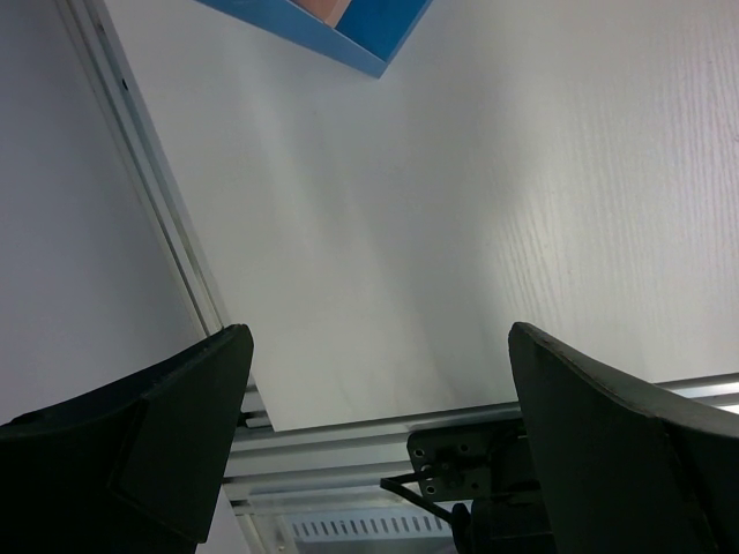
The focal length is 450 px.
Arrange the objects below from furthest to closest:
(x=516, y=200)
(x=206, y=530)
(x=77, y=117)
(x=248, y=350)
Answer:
(x=77, y=117) → (x=516, y=200) → (x=248, y=350) → (x=206, y=530)

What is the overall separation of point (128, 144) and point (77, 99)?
0.054 meters

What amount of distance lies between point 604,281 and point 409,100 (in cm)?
19.0

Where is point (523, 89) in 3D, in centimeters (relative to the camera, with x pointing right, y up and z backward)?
(9.8, 12.5, -29.8)

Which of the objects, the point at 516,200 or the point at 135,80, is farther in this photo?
the point at 135,80

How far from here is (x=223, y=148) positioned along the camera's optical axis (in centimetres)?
35.8

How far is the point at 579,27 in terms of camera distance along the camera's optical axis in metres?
0.280

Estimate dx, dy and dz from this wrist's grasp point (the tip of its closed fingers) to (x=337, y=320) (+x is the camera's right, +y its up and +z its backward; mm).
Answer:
(-33, -17, -234)

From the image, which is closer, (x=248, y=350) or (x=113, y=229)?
(x=248, y=350)

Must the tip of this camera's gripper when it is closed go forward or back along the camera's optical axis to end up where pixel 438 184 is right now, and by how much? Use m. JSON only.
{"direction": "forward", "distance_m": 0.180}

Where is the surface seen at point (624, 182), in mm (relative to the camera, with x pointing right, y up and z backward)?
(168, 64, -302)

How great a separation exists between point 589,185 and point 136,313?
0.391 meters

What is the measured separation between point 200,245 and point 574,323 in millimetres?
314

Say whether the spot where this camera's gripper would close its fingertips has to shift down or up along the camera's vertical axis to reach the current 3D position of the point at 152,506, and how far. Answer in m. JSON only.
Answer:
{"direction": "down", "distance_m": 0.026}

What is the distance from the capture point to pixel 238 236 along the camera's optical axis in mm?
379

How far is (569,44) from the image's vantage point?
0.284m

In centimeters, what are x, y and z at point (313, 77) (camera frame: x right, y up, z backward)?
(-4.5, 14.5, -32.5)

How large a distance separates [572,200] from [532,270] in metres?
0.057

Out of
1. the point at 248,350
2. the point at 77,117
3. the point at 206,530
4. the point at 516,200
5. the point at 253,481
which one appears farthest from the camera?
the point at 253,481

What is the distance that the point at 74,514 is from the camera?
0.221 feet

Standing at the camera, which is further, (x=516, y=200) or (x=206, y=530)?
(x=516, y=200)

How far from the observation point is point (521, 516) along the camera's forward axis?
266 mm

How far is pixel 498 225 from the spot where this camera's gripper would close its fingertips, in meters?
0.208

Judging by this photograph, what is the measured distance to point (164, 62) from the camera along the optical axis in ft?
1.138

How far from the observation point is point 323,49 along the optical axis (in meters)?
0.199

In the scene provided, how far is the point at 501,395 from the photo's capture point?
1.220 feet

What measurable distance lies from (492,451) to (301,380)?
6.92 inches
